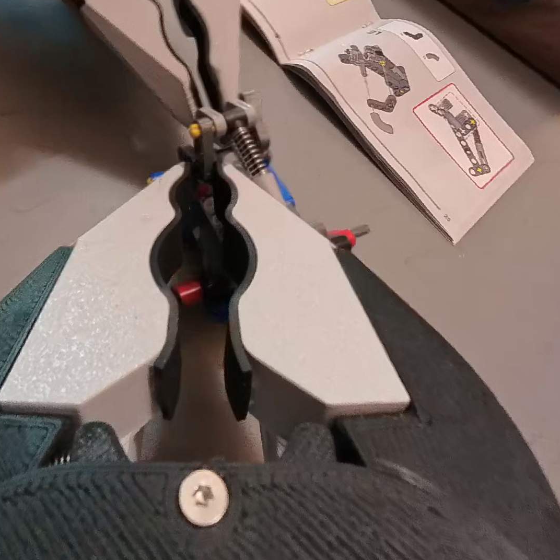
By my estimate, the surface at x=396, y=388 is 75 millimeters from the camera.
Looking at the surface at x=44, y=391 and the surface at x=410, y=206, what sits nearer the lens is the surface at x=44, y=391.
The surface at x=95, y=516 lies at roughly 51 millimeters from the camera.
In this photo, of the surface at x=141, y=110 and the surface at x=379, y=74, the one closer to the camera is the surface at x=141, y=110.
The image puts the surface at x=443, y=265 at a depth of 226 millimeters.
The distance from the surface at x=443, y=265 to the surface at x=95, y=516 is 204 millimeters.
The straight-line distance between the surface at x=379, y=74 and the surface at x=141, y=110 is 142 millimeters.
